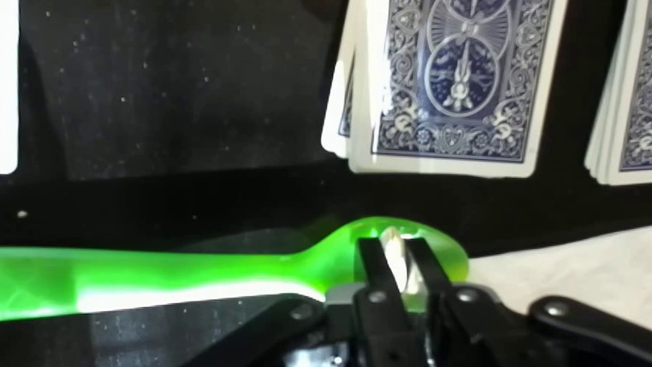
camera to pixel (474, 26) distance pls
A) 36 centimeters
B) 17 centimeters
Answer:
B) 17 centimeters
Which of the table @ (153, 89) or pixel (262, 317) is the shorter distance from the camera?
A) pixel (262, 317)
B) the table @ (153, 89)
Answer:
A) pixel (262, 317)
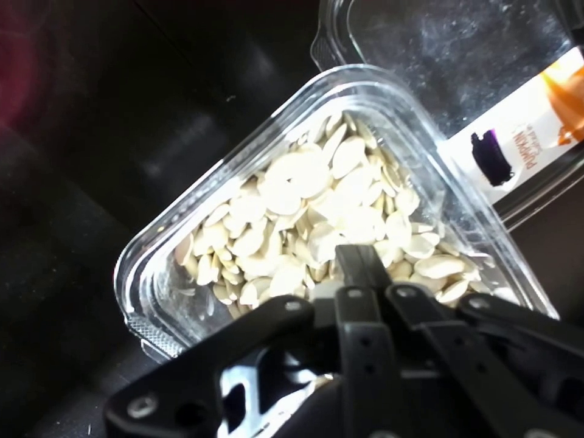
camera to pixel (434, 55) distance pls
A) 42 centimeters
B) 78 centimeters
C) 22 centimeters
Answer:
C) 22 centimeters
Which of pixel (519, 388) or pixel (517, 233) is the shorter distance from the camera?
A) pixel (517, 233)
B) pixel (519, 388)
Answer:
B) pixel (519, 388)
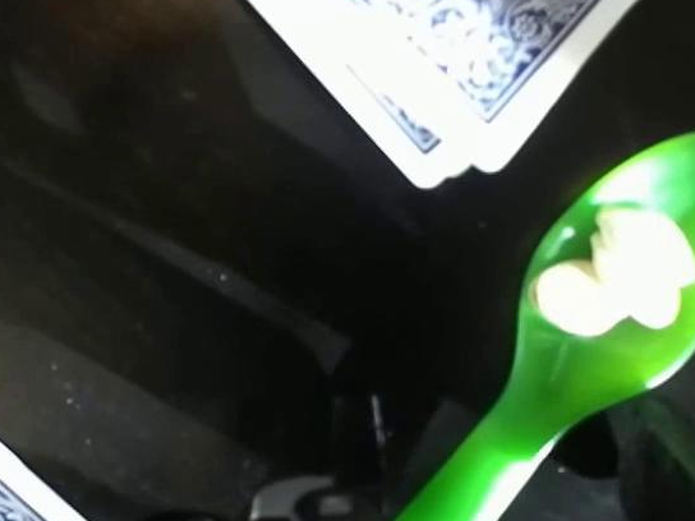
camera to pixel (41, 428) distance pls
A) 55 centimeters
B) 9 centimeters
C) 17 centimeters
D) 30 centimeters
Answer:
C) 17 centimeters
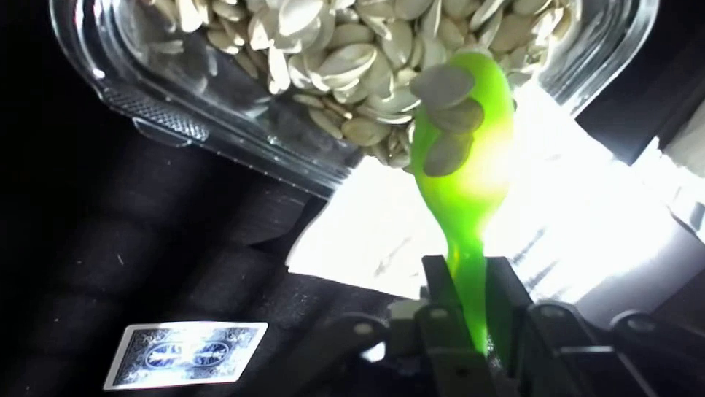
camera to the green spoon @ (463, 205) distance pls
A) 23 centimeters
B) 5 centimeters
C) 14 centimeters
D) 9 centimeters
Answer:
C) 14 centimeters
